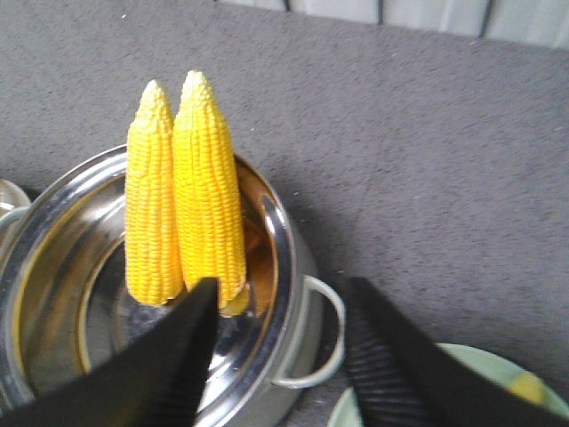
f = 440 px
To get the corn more centred, should the arm rotate the camera a bit right? no
If the robot grabbed at the view's centre and missed the corn, which way should the next attempt move, left or right? left
Which image direction, left or right, takes a centred tool away from the green plate at [492, 366]? left
